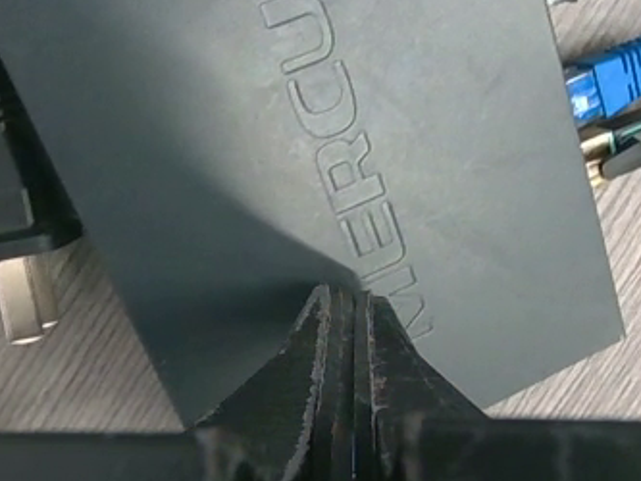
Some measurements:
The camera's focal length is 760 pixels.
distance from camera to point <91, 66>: 12.9 cm
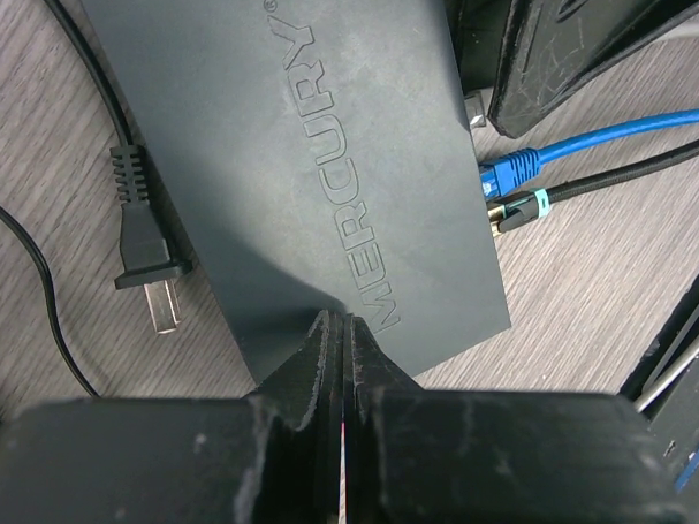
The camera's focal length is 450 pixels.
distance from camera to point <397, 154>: 14.7 cm
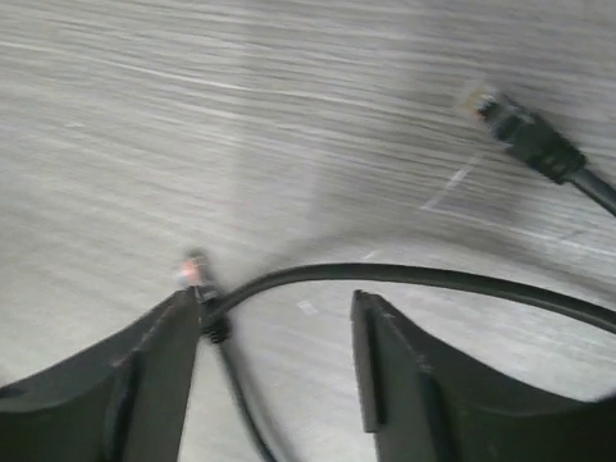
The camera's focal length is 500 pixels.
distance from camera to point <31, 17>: 22.7 cm
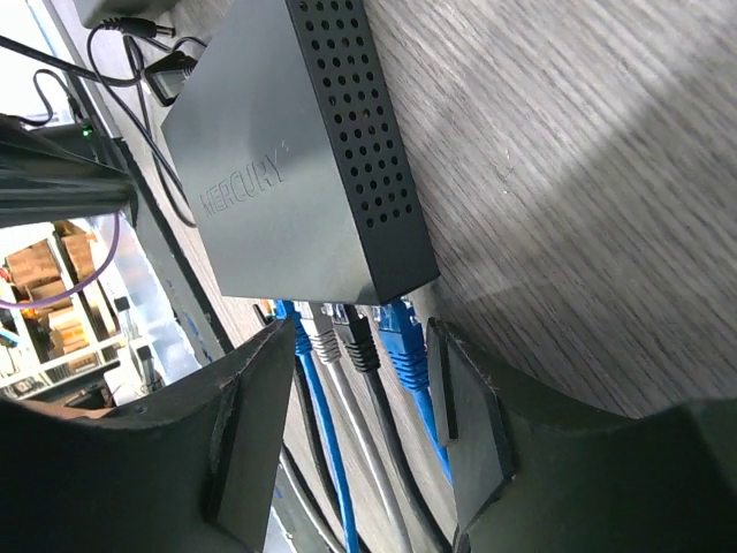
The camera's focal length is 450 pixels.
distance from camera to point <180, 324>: 51.9 cm
